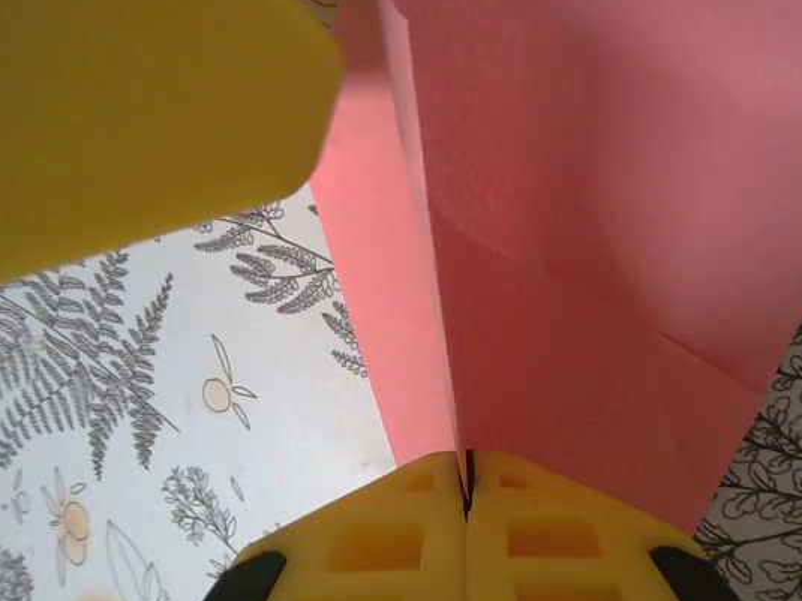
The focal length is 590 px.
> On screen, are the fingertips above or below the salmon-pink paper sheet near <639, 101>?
below
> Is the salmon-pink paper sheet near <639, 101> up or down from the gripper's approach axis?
up
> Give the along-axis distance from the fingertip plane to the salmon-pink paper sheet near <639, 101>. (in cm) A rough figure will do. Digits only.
2
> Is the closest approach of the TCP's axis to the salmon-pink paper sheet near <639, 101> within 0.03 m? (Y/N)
N
